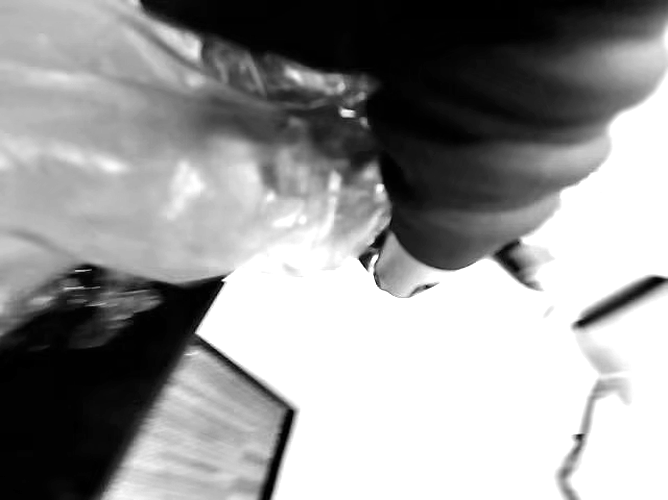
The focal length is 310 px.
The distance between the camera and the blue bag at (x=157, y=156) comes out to 75 millimeters.
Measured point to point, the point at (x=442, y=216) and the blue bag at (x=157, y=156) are 69 millimeters apart.
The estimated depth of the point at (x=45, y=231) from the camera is 80 millimeters.
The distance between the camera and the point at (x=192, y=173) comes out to 79 millimeters.
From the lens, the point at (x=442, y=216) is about 69 millimeters away.
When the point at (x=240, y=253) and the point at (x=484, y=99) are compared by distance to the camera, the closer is the point at (x=484, y=99).
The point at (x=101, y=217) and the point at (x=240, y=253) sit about 35 millimeters from each other.
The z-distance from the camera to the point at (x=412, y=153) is 62 millimeters.
